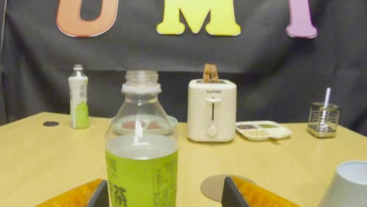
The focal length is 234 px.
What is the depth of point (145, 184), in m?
0.154
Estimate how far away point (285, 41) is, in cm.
83.1
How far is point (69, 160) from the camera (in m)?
0.404
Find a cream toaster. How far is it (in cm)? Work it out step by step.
Position in the image: (212, 110)
Opposite edges: (187, 109), (235, 111)
Size in the image = √((235 - 187)² + (111 - 109)²) = 48 px
Real size ≈ 12.2 cm
Distance from the camera = focal length × real size / size in the image = 234 × 12.2 / 48 = 59.5 cm
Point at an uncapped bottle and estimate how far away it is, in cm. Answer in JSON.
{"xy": [142, 173], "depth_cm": 15.2}
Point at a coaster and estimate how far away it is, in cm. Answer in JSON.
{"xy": [214, 186], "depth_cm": 33.7}
